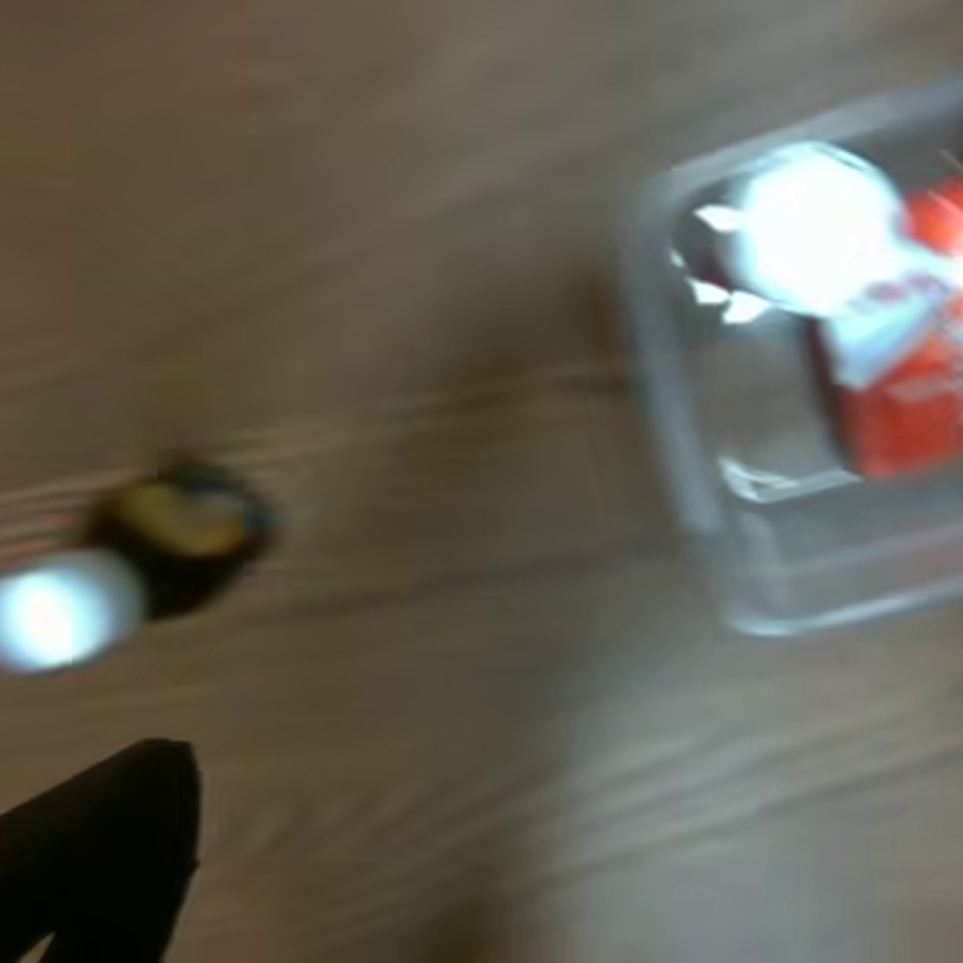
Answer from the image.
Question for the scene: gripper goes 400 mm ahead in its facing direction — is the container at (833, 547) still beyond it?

no

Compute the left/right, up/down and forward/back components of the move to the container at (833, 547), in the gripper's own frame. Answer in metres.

Go 0.097 m to the right, 0.101 m down and 0.227 m forward.

